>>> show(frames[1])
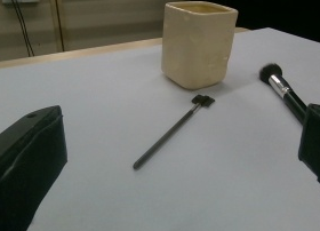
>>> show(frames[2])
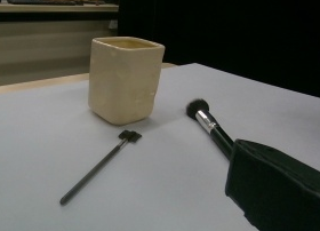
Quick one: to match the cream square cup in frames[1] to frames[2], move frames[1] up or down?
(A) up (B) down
(B) down
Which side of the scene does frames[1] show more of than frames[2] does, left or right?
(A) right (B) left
(B) left
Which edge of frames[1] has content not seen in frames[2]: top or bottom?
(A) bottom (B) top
(A) bottom
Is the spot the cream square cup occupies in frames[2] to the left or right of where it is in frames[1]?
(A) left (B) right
(A) left
